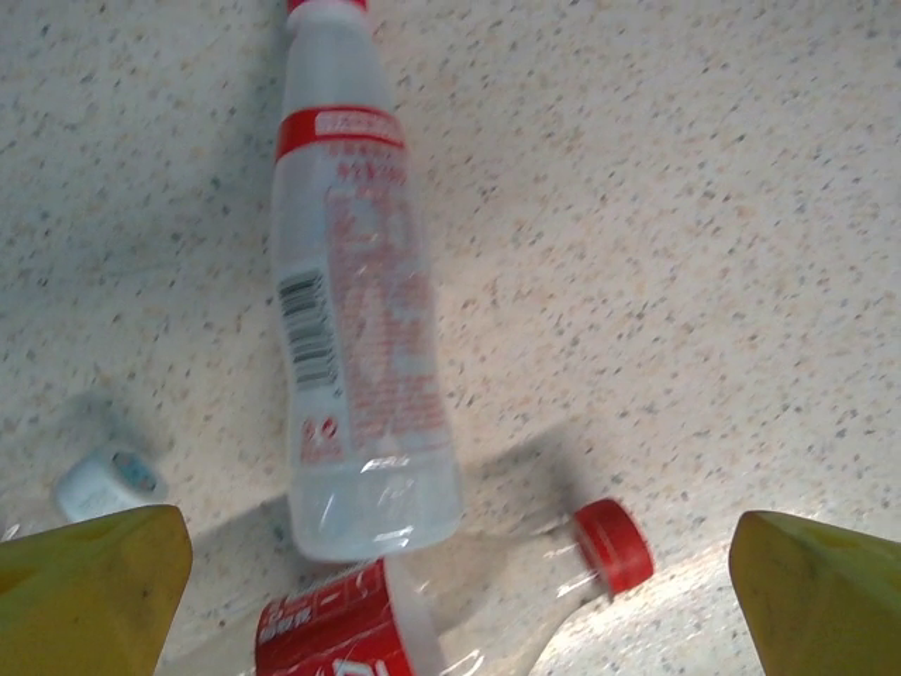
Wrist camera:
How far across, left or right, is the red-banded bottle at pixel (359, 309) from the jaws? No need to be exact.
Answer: For the red-banded bottle at pixel (359, 309): 3cm left.
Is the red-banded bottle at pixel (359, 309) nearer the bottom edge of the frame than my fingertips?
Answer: No.
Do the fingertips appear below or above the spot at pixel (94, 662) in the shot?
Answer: The fingertips appear above the spot at pixel (94, 662) in the shot.
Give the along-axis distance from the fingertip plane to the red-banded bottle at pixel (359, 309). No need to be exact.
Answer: The red-banded bottle at pixel (359, 309) is 8cm ahead.
